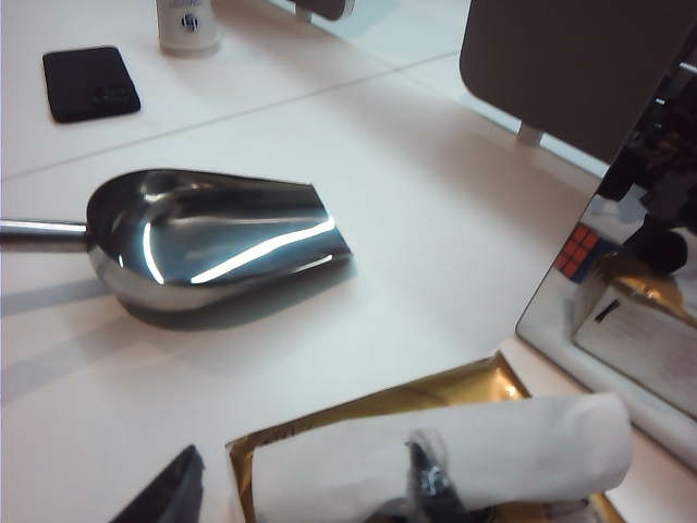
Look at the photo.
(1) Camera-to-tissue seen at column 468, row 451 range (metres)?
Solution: The estimated depth of the tissue seen at column 468, row 451 from the camera is 0.153m.
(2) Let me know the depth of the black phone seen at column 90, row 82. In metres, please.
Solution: The camera's distance to the black phone seen at column 90, row 82 comes out to 0.520m.
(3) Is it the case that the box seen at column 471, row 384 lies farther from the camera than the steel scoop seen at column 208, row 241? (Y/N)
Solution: N.
